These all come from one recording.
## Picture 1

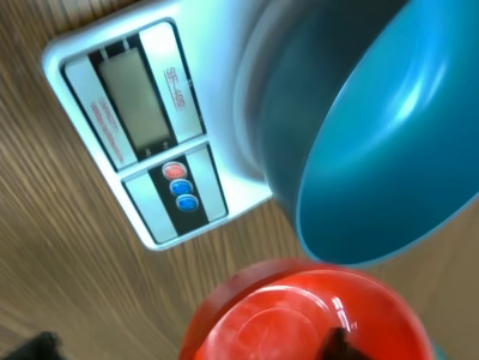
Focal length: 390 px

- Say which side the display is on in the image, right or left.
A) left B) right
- A
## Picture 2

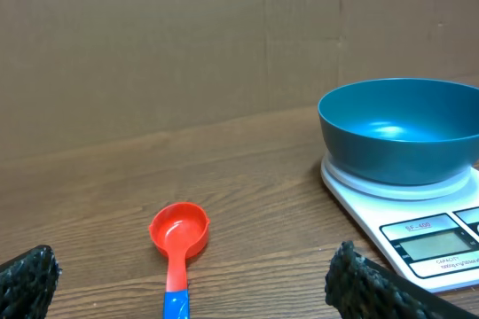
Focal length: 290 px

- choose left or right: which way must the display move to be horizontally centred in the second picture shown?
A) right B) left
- B
